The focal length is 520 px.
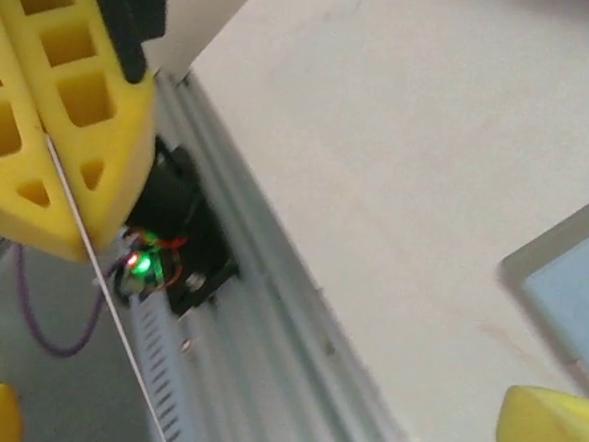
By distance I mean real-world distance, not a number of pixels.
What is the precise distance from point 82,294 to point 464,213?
1.338 feet

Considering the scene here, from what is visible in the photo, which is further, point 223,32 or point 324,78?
point 223,32

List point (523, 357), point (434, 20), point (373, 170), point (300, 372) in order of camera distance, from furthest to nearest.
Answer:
1. point (434, 20)
2. point (373, 170)
3. point (300, 372)
4. point (523, 357)

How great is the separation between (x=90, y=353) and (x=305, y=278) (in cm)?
24.8

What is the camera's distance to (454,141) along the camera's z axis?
324 millimetres

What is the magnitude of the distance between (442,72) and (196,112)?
0.30m

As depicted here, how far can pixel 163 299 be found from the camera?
0.44 m

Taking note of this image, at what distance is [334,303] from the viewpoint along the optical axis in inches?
12.62

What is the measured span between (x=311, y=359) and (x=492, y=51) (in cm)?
22.4

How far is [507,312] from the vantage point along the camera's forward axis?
25.3cm

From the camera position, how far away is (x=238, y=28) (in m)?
0.61

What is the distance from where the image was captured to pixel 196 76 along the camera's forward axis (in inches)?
24.25

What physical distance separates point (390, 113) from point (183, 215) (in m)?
0.19

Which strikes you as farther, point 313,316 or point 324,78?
point 324,78

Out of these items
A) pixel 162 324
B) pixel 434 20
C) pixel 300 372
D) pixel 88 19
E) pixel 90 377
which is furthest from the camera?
pixel 90 377

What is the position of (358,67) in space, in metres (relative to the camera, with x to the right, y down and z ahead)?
(0.051, -0.122, 0.421)

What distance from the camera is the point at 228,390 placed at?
0.34 metres

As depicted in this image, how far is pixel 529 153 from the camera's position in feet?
0.94

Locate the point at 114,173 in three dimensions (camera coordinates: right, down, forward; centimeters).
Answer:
(-3.7, -1.0, 10.5)

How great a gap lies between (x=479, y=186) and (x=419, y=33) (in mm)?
153

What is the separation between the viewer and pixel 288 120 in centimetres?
44.8

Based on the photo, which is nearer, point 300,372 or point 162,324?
point 300,372

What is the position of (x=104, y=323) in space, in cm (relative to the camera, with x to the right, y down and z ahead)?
(-18.1, 9.7, 48.1)
